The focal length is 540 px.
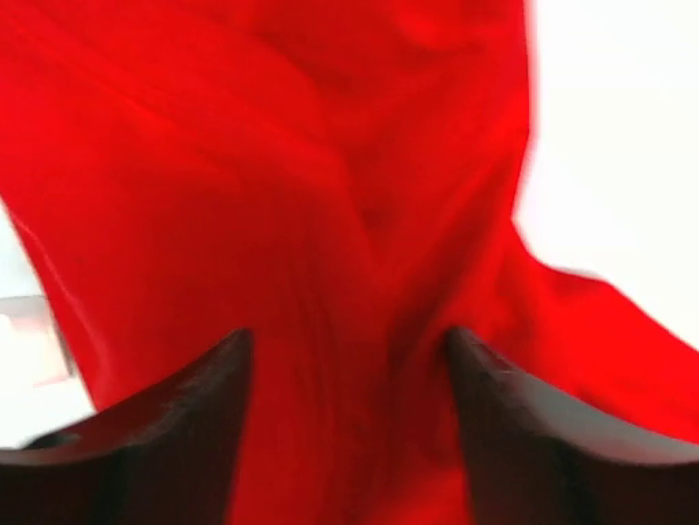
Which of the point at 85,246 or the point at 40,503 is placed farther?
the point at 85,246

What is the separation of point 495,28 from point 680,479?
0.416ft

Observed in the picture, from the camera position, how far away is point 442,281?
0.154 m

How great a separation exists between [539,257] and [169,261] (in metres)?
0.119

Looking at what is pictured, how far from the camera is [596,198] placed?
0.173 m

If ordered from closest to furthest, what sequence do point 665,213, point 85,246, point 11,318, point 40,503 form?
1. point 40,503
2. point 85,246
3. point 665,213
4. point 11,318

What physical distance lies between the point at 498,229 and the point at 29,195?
5.17 inches

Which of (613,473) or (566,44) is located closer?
(613,473)

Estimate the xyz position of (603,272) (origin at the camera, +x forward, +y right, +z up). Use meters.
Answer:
(0.179, 0.086, -0.003)

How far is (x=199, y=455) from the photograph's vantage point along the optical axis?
97 millimetres

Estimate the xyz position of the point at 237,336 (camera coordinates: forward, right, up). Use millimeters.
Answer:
(136, -28, -19)

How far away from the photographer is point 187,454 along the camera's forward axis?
0.091m

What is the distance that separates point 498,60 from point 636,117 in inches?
2.12

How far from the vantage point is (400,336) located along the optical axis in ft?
0.517

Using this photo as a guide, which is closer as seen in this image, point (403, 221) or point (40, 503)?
point (40, 503)

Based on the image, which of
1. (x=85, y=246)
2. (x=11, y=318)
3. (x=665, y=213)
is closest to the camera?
(x=85, y=246)

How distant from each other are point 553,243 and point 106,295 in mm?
142

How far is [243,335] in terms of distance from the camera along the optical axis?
13.8 centimetres

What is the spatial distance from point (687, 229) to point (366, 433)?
122mm

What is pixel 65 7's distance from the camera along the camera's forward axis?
0.137 metres

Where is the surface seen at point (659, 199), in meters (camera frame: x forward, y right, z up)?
(0.170, 0.100, 0.020)

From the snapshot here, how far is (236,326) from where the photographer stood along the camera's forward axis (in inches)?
6.13

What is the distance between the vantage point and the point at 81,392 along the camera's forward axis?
227mm
